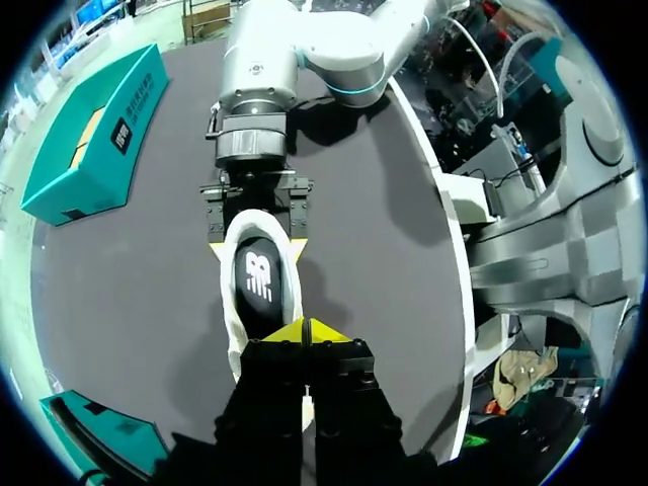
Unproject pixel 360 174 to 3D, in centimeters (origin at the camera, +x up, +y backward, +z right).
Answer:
(12.0, -36.1, 7.7)

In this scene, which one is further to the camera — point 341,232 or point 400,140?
point 400,140

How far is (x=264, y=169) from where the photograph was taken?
0.206 metres

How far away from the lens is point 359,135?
1.261 feet

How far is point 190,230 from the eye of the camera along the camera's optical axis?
28.4 centimetres

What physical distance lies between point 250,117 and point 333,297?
0.824 ft

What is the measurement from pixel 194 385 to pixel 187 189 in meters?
0.308

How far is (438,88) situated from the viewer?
68.69 inches

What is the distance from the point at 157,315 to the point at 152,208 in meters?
0.174

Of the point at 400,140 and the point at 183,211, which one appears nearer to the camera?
the point at 183,211

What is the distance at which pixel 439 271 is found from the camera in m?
0.348

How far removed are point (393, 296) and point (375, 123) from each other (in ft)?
1.168

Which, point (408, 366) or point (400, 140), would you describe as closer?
point (408, 366)

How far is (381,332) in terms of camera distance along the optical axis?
11.88 inches

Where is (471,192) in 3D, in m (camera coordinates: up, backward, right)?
(0.213, -0.730, 0.663)

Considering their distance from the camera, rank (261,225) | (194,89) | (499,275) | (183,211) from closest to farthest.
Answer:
(261,225), (183,211), (194,89), (499,275)

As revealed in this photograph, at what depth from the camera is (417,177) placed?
1.273 feet

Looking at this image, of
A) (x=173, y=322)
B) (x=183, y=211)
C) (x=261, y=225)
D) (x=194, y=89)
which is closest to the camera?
(x=261, y=225)

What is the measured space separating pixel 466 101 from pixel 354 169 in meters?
2.114

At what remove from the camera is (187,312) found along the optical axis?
0.256 m

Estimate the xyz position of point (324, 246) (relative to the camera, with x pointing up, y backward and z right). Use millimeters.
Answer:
(-6, -317, 11)

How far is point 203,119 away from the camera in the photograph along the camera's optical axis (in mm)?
329

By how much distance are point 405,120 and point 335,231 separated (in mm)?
352
